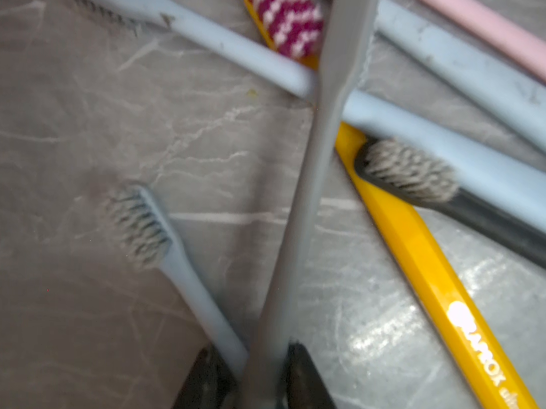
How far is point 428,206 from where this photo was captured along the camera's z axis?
0.085 metres

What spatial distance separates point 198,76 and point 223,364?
7.7cm

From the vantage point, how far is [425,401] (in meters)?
0.106

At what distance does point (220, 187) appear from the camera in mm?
96

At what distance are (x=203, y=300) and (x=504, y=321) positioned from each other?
88mm

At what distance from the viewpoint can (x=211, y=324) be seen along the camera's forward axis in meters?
0.098

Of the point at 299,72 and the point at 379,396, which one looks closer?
the point at 299,72

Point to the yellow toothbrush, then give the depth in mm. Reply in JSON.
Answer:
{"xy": [422, 263], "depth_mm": 94}

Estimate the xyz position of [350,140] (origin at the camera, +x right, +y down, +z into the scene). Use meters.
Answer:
(0.020, -0.017, 0.091)

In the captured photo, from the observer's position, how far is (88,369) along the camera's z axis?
0.100m

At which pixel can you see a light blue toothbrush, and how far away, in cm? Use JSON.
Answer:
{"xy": [487, 175], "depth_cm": 9.1}

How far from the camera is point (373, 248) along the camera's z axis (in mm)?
100

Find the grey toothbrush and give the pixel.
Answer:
(311, 169)

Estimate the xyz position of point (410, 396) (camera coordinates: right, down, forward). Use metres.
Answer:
(0.040, 0.052, 0.106)

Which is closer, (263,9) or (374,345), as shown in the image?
(263,9)

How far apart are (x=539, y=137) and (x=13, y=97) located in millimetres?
147

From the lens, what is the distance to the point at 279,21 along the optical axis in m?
0.080

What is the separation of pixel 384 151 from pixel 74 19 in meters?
0.091

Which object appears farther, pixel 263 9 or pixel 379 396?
pixel 379 396

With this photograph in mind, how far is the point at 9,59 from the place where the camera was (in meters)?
0.089
